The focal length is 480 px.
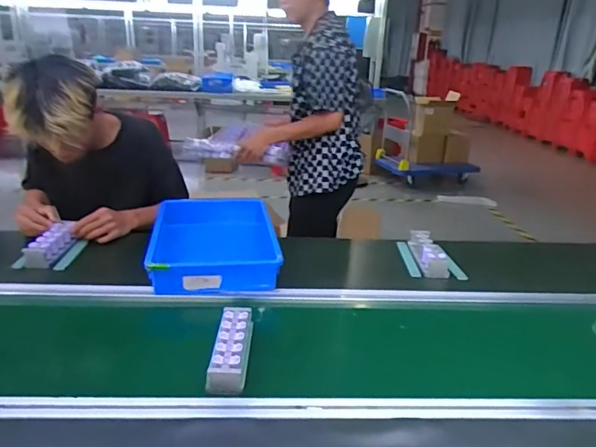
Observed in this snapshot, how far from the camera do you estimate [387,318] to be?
0.988m

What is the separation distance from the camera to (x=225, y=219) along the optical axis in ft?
4.523

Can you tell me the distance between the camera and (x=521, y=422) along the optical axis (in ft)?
2.325

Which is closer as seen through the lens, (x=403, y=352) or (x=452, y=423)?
(x=452, y=423)

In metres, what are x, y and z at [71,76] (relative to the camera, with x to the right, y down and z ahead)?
(-0.569, -0.368, 1.197)

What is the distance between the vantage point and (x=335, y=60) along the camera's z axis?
167.7 centimetres

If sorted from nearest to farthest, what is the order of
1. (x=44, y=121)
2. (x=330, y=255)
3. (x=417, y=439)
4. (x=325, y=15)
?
(x=417, y=439) < (x=44, y=121) < (x=330, y=255) < (x=325, y=15)

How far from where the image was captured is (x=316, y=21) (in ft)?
5.741

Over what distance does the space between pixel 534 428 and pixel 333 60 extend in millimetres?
1322

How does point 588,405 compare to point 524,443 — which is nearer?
point 524,443

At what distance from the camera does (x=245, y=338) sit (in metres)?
0.855

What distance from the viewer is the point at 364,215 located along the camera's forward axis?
7.947ft

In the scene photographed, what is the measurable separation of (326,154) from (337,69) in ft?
0.981

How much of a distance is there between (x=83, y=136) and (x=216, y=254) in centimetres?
47.6

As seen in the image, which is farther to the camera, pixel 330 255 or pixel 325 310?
pixel 330 255

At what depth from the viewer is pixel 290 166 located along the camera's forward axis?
5.910 feet

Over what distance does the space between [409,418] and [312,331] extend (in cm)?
31.5

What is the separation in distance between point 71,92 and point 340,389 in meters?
0.974

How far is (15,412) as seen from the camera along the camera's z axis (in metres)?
0.814

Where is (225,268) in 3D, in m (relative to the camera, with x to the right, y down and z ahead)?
(-0.157, 0.098, 1.035)

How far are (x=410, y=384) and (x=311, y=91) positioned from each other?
1.061 meters

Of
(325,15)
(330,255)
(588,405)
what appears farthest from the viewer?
(325,15)

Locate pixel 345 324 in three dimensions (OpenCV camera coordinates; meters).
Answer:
(0.098, 0.209, 0.988)
